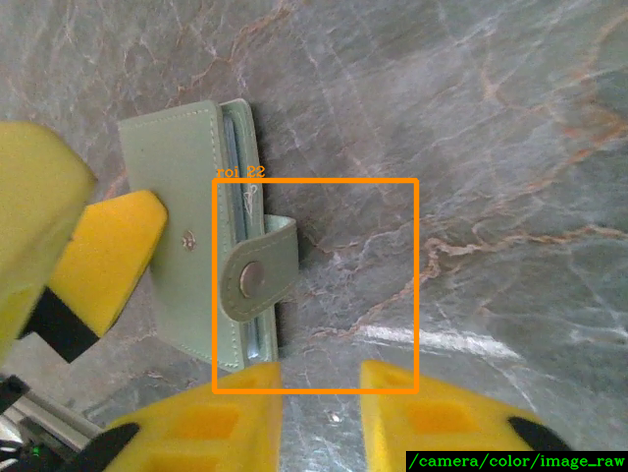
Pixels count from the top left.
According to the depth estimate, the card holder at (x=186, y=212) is fifteen centimetres from the camera.
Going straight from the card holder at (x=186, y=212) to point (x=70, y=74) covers thirteen centimetres.
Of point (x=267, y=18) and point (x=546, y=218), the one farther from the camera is point (x=267, y=18).
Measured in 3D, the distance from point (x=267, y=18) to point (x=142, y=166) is eight centimetres.
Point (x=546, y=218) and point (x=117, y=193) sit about twenty centimetres from each other.
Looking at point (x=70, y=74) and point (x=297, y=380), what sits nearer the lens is point (x=297, y=380).
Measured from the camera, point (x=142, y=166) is seventeen centimetres away.
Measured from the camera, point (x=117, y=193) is twenty-one centimetres away.
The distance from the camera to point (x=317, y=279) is fourteen centimetres.
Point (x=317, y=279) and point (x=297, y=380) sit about five centimetres from each other.
